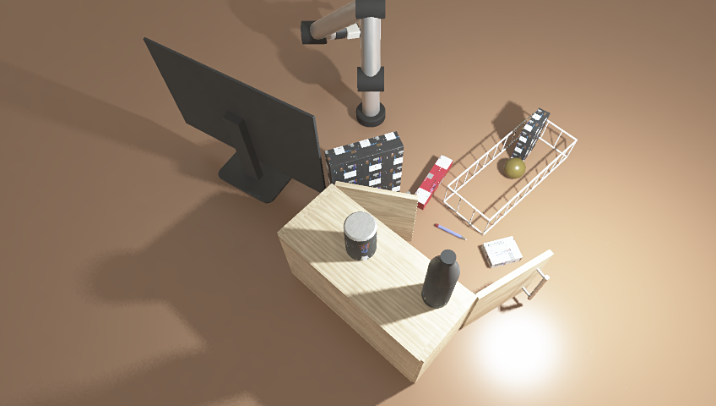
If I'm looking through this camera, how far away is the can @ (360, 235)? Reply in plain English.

The camera is 101 cm from the can @ (360, 235).

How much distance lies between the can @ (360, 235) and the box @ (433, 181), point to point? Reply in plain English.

That's roughly 51 cm.

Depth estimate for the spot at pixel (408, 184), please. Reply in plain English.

I'd estimate 148 cm.

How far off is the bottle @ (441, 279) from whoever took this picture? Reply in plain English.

Estimated at 91 cm.

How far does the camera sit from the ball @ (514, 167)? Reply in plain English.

Somewhere near 144 cm.

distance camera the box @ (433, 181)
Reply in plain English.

145 cm, roughly.

